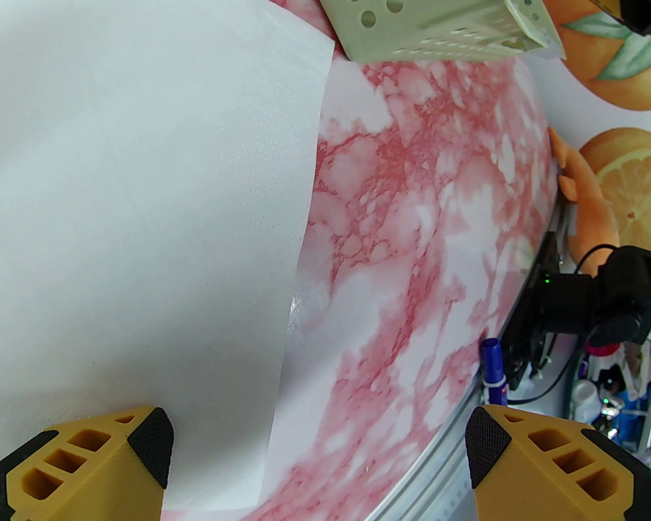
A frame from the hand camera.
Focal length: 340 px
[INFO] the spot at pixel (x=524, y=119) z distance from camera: 12 inches
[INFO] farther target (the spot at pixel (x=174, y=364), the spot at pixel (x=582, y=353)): the spot at pixel (x=582, y=353)
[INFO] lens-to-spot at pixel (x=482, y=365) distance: 9 inches
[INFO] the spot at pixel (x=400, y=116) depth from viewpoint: 6 inches
